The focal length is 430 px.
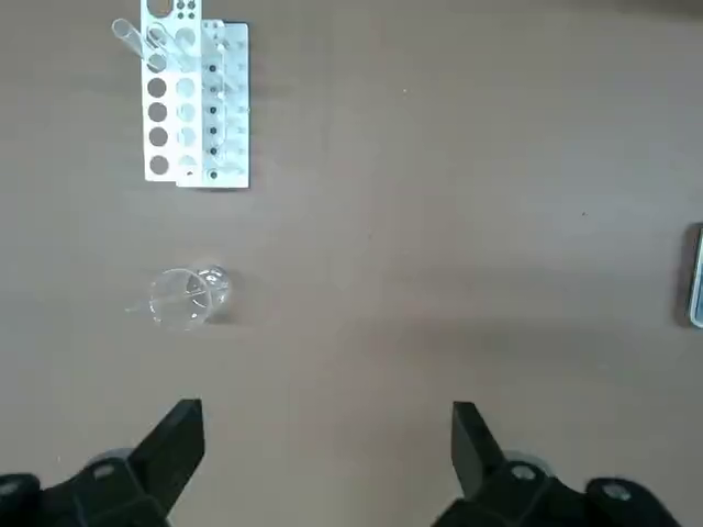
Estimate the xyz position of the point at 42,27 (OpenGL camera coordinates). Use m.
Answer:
(-0.428, 0.333, -0.583)

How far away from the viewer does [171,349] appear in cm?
62.3

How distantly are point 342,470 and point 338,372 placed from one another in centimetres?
15.1

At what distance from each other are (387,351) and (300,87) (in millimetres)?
391

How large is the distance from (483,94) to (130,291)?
57.2cm

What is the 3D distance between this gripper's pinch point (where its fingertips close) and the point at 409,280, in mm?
460

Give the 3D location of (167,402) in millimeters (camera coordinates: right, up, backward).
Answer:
(-277, -198, -631)

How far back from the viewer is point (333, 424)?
629 mm

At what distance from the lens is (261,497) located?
0.64 m

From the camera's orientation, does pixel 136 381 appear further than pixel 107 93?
Yes

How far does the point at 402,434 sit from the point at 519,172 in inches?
16.17

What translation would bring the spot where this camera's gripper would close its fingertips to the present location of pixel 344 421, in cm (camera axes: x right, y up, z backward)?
(-0.5, -17.3, -47.2)

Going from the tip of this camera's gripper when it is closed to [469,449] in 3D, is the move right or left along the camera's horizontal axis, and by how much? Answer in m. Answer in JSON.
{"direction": "right", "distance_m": 0.040}

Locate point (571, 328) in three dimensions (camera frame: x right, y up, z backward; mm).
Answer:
(313, -85, -608)

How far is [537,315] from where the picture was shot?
23.92 inches

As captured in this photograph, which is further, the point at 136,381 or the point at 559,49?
the point at 136,381

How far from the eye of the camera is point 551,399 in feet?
2.03

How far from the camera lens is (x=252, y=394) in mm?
627

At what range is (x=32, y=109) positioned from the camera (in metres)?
0.59

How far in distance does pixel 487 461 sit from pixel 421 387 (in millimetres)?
535

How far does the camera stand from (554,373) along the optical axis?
615 mm

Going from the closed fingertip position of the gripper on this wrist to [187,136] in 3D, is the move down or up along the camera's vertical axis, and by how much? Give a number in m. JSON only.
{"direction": "up", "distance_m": 0.207}

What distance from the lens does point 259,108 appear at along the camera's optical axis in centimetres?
58.8

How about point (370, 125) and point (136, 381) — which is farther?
point (136, 381)

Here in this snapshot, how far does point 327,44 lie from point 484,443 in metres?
0.59
